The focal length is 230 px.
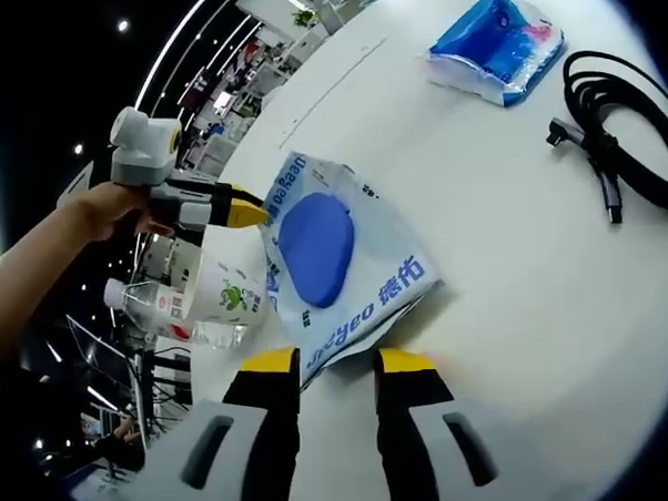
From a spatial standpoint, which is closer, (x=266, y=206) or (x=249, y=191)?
(x=266, y=206)

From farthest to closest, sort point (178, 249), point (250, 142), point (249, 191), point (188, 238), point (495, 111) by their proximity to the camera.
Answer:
point (178, 249) > point (188, 238) > point (250, 142) > point (249, 191) > point (495, 111)

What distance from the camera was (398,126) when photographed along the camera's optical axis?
6.87 inches

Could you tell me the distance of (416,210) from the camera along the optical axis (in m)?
0.137

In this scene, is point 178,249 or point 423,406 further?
point 178,249

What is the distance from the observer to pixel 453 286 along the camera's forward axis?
10.5 cm

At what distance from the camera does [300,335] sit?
0.523ft

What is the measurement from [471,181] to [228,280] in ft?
0.688

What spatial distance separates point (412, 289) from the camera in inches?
4.24

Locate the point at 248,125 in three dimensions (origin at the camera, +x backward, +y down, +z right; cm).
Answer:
(-211.7, -132.4, -91.4)

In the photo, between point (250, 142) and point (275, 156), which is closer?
point (275, 156)

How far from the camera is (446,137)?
13.5 centimetres

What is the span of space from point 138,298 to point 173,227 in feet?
0.304

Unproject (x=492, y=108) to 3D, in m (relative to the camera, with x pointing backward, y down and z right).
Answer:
(-0.110, -0.097, 0.107)

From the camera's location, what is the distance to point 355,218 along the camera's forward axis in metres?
0.166

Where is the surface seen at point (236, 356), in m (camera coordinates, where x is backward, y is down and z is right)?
(-0.255, 0.133, -0.122)

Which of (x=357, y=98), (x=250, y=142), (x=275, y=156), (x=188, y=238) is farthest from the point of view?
(x=188, y=238)

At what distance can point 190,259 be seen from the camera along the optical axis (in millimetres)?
3954

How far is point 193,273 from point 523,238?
0.915 feet

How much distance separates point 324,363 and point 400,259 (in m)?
0.071

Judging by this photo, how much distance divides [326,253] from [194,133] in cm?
379.4

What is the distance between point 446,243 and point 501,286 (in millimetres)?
39

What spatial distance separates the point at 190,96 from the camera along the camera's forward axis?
6.764ft
